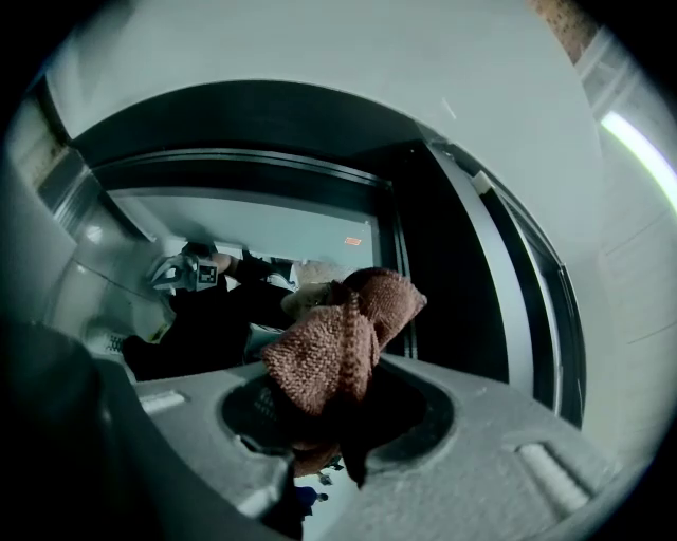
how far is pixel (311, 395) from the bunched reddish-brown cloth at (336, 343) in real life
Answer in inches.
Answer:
Somewhere around 1.2 in.
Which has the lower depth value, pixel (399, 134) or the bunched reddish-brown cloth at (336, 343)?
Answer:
the bunched reddish-brown cloth at (336, 343)
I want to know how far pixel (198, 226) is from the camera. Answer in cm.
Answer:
Close to 38.2 cm.
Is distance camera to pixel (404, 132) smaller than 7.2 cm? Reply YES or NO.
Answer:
NO
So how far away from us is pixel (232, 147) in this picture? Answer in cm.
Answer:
Somewhere near 18.4 cm.
